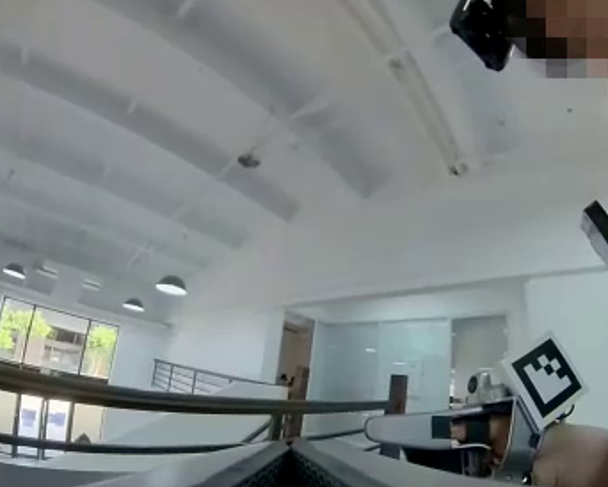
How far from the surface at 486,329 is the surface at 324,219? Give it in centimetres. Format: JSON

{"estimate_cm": 320}

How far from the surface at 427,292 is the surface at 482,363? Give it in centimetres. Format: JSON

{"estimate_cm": 219}

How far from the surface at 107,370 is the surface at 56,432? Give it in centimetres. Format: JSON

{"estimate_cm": 281}

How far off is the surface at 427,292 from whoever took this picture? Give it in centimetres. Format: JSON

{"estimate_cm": 278}

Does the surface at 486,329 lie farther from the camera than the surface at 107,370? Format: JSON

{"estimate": false}

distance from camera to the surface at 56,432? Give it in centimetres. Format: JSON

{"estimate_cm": 467}

